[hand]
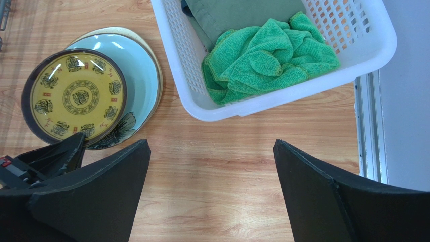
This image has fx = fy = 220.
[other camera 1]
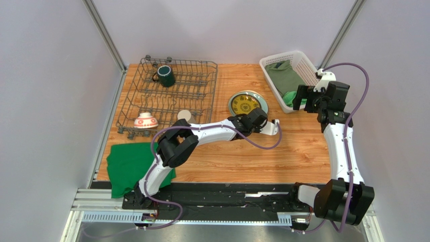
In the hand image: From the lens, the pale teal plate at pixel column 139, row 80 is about 357mm away.
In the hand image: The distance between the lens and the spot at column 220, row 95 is 335mm.
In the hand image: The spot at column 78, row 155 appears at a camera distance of 289mm.
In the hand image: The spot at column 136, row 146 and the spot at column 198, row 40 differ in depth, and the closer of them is the spot at column 136, row 146.
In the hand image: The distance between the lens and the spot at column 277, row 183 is 340mm.
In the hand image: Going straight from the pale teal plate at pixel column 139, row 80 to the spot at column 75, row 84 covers 98mm.
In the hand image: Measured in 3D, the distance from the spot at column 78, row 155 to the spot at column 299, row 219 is 288mm.
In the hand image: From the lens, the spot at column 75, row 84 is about 342mm away.
